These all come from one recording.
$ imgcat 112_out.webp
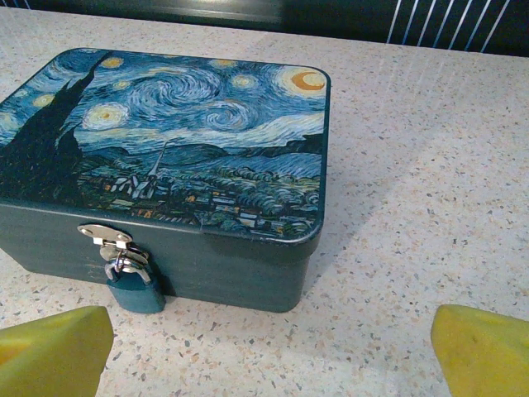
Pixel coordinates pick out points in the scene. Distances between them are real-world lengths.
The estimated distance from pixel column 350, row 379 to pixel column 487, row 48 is forty-two centimetres.
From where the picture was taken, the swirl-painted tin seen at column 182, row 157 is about fourteen centimetres away.
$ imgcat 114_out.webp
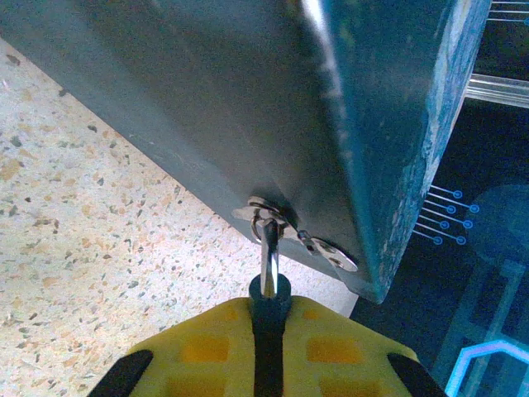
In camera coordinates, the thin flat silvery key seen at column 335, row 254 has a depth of nine centimetres.
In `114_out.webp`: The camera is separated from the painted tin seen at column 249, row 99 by five centimetres.
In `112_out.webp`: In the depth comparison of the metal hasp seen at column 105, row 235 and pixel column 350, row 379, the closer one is the metal hasp seen at column 105, row 235.
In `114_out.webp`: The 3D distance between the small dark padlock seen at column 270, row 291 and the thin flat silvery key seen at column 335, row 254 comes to two centimetres.
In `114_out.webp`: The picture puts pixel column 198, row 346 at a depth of seven centimetres.
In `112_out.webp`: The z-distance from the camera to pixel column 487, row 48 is thirty-eight centimetres.
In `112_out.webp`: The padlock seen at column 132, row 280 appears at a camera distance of sixteen centimetres.
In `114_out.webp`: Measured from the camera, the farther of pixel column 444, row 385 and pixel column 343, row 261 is pixel column 444, row 385.
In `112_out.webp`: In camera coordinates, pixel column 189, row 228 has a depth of twelve centimetres.
